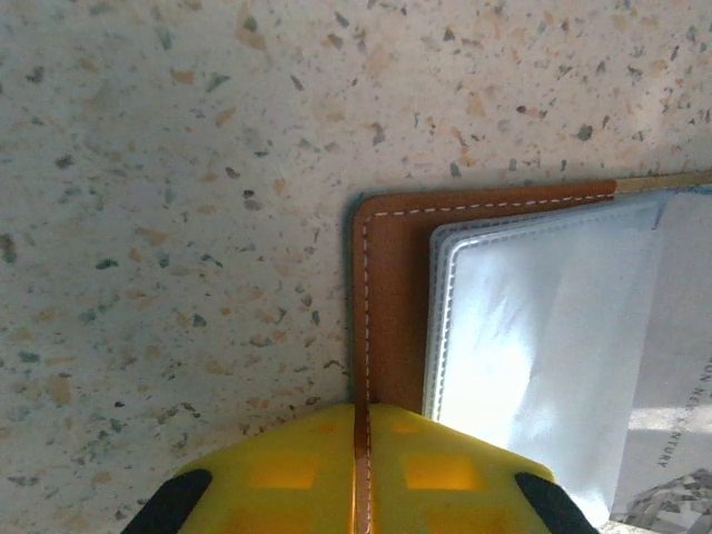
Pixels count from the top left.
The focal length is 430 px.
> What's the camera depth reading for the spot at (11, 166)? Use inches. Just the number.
2.3
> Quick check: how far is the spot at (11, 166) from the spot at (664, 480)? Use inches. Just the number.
6.6
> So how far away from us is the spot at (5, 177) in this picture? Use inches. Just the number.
2.3
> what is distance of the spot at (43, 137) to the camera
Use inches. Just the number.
2.3
